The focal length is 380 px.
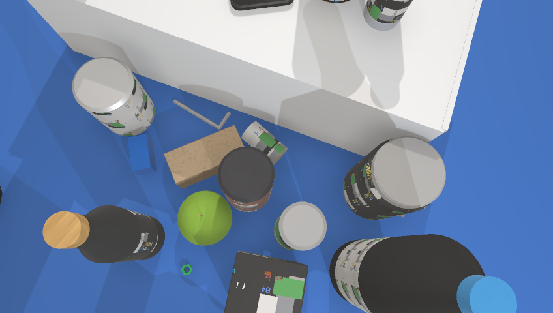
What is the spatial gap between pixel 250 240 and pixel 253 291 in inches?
5.32

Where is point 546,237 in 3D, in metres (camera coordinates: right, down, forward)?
(0.396, 0.118, 0.565)

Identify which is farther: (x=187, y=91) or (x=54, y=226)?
(x=187, y=91)

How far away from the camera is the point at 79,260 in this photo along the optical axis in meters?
0.524

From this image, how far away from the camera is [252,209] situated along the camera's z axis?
52.0cm

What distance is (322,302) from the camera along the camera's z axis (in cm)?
52.8

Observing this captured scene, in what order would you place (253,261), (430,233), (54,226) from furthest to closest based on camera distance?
(430,233) → (253,261) → (54,226)

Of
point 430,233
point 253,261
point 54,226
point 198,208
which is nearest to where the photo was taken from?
point 54,226

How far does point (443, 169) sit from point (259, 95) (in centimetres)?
23.7

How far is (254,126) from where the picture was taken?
547mm

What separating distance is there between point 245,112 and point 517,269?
1.495 ft

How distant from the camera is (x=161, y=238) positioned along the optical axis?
51.7cm

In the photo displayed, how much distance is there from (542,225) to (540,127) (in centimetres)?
15.4

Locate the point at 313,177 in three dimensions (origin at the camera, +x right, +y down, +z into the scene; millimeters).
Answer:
(55, 31, 568)

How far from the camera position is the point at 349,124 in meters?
0.484

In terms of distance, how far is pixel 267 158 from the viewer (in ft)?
1.466

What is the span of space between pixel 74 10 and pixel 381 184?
1.337 ft

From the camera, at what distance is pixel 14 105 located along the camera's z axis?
570 millimetres

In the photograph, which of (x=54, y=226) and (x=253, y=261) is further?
(x=253, y=261)

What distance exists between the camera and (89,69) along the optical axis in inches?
18.59

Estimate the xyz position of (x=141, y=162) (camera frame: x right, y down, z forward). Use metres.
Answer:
(-0.184, 0.008, 0.527)

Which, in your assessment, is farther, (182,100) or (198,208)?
(182,100)

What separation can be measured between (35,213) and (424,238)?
507mm
